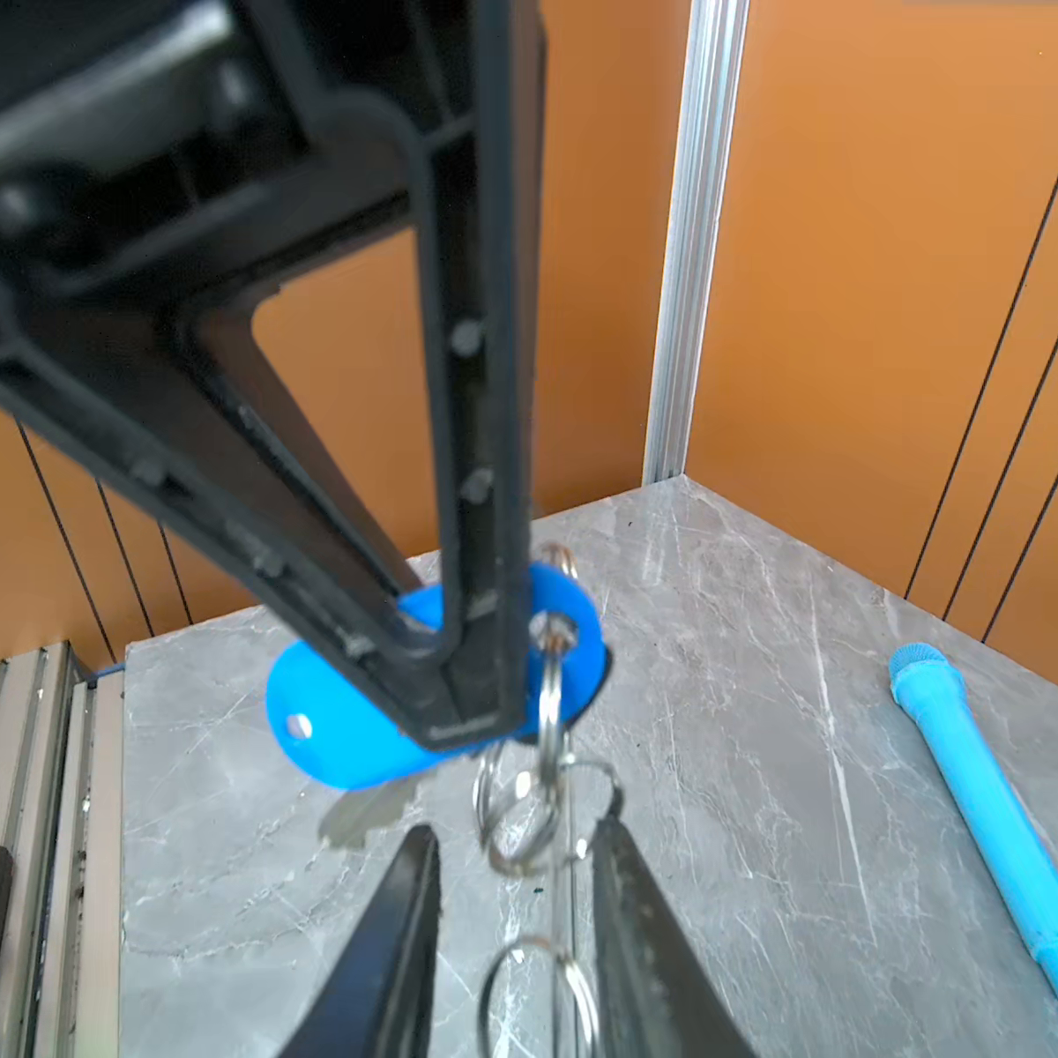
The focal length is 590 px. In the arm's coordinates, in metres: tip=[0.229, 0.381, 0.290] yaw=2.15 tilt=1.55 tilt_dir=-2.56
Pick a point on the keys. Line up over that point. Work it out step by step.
Keys: pixel (331, 733)
Going straight down, the gripper lands at: (508, 849)
Offset right in the image ≈ -0.024 m
Offset up in the image ≈ 0.000 m
Image right, in the arm's axes = (cos(yaw), sin(yaw)) = (cos(2.15), sin(2.15)) = (-0.547, 0.837)
Image up, in the arm's axes = (-sin(yaw), cos(yaw)) = (-0.837, -0.547)
Move = offset right × image right + offset up × image up = -0.024 × (-0.547, 0.837) + 0.000 × (-0.837, -0.547) = (0.013, -0.020) m
New position = tip + move = (0.229, 0.381) + (0.013, -0.020) = (0.242, 0.361) m
Distance to move = √(0.013² + (-0.020)²) = 0.024 m
Lined up to begin with (within 0.02 m)? 0.024 ≥ 0.02, so no
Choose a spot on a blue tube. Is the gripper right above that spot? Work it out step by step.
Blue tube: pixel (990, 816)
Going straight down, the gripper lands at: (508, 849)
Offset right in the image ≈ 0.308 m
Offset up in the image ≈ 0.187 m
Image right, in the arm's axes = (cos(yaw), sin(yaw)) = (cos(2.15), sin(2.15)) = (-0.547, 0.837)
Image up, in the arm's axes = (-sin(yaw), cos(yaw)) = (-0.837, -0.547)
Move = offset right × image right + offset up × image up = 0.308 × (-0.547, 0.837) + 0.187 × (-0.837, -0.547) = (-0.325, 0.156) m
New position = tip + move = (0.229, 0.381) + (-0.325, 0.156) = (-0.096, 0.537) m
Distance to move = √((-0.325)² + 0.156²) = 0.361 m
Lined up (within 0.02 m)? 0.361 ≥ 0.02, so no
